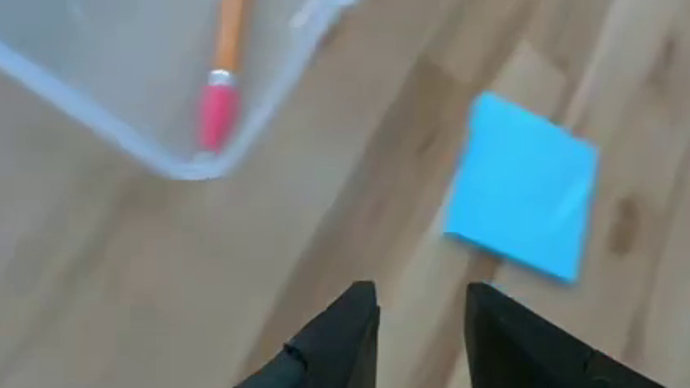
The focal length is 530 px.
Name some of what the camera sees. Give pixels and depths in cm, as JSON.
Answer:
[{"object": "orange pencil", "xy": [231, 18], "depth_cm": 22.2}]

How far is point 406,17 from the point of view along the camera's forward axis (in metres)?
0.256

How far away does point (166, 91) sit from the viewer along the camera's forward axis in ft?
0.684

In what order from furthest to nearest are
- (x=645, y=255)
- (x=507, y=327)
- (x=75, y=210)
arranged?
(x=645, y=255), (x=75, y=210), (x=507, y=327)

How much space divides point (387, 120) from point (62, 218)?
0.135 metres

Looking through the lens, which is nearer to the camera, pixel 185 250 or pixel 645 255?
pixel 185 250

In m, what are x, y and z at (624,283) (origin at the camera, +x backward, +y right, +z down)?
(-0.272, 0.151, 0.048)

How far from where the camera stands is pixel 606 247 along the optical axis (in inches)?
10.73

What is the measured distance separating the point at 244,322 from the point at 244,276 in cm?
1.7

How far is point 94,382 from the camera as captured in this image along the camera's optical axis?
7.20 inches

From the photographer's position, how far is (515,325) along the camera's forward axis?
0.080 m

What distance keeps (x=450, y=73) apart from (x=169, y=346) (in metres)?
0.176

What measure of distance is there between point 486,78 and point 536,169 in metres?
0.053

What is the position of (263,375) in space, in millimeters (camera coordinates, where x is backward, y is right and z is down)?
(-66, -10, 23)

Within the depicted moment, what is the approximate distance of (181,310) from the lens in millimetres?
197

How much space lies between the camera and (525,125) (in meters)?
0.263

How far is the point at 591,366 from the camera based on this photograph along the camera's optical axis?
6.6 cm

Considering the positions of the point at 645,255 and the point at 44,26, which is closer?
the point at 44,26
